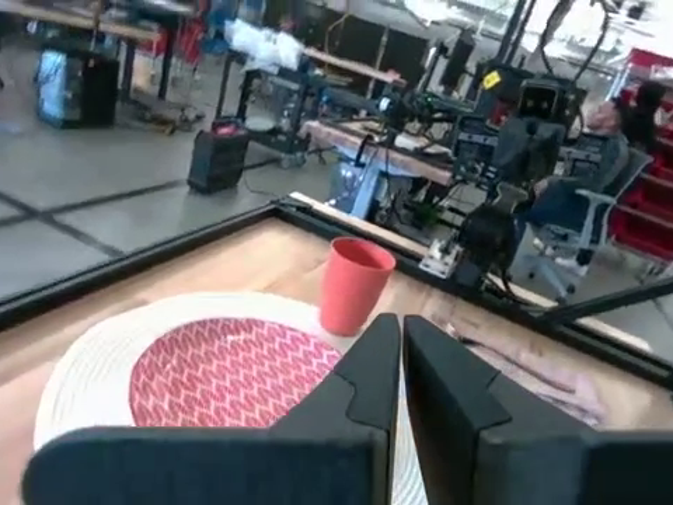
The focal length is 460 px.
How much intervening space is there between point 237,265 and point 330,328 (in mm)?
177

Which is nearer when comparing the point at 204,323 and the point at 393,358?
the point at 393,358

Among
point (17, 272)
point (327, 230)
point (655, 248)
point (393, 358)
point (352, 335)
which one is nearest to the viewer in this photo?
point (393, 358)

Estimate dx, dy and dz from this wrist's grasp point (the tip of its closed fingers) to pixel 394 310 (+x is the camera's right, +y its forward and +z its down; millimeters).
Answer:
(71, 557, 66)

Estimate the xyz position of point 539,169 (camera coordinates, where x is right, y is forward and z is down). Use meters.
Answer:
(0.246, 0.537, -0.101)

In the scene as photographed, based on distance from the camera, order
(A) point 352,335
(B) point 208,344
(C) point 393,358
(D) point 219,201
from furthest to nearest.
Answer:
1. (D) point 219,201
2. (A) point 352,335
3. (B) point 208,344
4. (C) point 393,358

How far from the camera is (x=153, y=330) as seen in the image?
1.526ft

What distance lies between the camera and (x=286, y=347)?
1.625ft

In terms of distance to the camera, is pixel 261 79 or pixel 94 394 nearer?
pixel 94 394

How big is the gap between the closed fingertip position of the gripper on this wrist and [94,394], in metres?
0.355

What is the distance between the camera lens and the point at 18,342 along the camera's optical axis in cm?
41.4

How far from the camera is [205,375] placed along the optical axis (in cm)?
42.3

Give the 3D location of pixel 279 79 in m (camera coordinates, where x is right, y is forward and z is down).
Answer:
(-0.543, 4.425, -1.671)

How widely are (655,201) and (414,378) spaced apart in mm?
5408

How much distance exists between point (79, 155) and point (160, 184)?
26.42 inches

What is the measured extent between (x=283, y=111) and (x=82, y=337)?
456.2 cm

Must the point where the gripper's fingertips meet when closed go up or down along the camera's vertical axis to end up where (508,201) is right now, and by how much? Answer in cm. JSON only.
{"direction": "up", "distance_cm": 9.9}

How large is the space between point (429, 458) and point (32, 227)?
2.756m

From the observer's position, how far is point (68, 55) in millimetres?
3644

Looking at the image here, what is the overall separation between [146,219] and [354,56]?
2.540 m

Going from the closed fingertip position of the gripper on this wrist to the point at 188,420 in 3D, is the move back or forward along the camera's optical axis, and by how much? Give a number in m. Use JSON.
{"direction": "forward", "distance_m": 0.256}

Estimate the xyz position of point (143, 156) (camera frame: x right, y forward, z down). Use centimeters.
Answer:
(-157.1, 378.7, -78.4)

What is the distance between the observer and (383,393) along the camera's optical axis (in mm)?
66

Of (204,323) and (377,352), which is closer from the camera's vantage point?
(377,352)

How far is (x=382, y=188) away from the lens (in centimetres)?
258.3

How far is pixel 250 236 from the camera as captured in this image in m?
0.756

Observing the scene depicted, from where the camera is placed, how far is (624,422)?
22.32 inches
